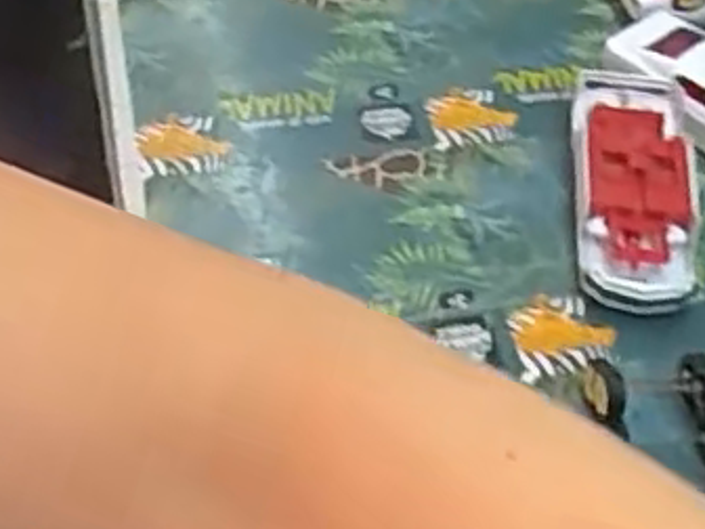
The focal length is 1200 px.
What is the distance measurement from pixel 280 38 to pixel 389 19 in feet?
0.204

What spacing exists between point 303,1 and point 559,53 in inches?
5.83

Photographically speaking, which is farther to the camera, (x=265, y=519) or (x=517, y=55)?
(x=517, y=55)

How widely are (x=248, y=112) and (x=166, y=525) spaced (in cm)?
38.9

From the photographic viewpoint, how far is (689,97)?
595mm

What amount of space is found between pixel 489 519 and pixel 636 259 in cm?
32.5

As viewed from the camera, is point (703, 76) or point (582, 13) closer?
point (703, 76)

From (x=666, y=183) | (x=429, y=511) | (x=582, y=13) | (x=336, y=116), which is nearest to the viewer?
(x=429, y=511)

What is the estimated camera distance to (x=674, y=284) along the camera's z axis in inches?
20.75

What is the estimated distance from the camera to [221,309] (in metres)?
0.245

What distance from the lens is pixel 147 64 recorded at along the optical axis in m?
0.633

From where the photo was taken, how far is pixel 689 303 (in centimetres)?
53.1

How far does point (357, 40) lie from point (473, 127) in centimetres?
9.2

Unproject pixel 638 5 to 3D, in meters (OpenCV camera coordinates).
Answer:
(0.159, -0.144, 0.653)

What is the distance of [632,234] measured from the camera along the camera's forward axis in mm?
543

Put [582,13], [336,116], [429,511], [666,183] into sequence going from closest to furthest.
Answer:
[429,511] → [666,183] → [336,116] → [582,13]

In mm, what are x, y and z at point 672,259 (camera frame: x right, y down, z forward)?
(145, -2, 538)

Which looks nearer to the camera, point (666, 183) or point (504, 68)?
point (666, 183)

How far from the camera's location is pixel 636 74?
60.5 centimetres

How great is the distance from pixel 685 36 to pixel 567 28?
0.074 meters

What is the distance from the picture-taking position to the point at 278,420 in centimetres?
23.6

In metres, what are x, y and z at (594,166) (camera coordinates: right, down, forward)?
(0.114, -0.046, 0.560)

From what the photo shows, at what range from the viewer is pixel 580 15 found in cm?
68.3
